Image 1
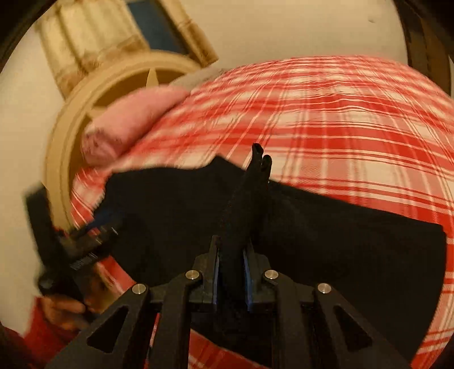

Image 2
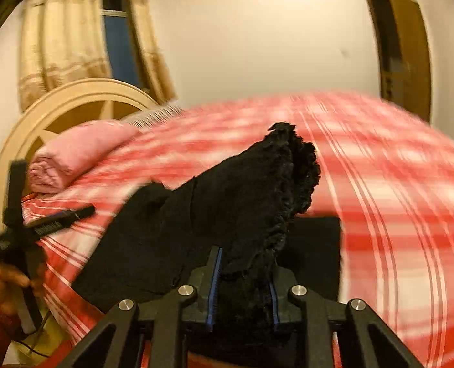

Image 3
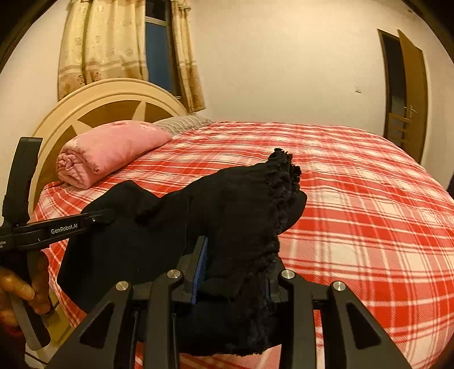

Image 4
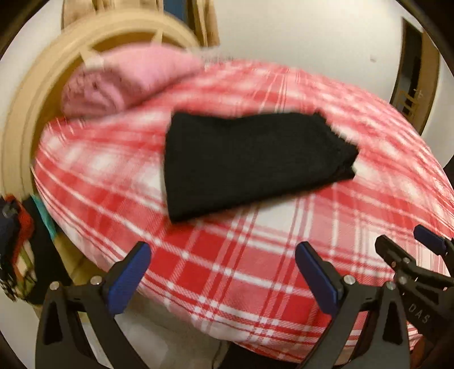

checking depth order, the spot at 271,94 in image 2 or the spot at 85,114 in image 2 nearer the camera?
spot at 85,114 in image 2

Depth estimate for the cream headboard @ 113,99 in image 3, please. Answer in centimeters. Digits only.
91.4

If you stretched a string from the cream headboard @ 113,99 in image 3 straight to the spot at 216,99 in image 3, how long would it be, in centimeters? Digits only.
133.8

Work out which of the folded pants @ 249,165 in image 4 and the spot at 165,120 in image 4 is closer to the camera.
folded pants @ 249,165 in image 4

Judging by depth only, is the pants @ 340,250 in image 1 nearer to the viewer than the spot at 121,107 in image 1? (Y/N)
Y.

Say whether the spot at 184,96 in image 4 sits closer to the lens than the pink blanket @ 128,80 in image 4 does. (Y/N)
N.

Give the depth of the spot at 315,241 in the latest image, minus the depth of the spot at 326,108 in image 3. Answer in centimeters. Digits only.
-152.9

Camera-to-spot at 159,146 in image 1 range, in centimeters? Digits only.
50.1

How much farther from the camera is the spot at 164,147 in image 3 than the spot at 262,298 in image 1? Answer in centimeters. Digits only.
78.5

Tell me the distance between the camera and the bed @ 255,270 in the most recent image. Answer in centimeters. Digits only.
17.5

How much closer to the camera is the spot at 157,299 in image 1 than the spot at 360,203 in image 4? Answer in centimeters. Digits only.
14.9

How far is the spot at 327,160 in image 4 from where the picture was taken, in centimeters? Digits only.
22.4

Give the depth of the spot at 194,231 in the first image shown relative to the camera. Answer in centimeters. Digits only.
22.0

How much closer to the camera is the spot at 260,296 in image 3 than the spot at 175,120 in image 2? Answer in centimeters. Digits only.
112.9

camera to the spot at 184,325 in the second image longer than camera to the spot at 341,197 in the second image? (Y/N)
N.

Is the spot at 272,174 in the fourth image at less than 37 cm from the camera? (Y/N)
Y.

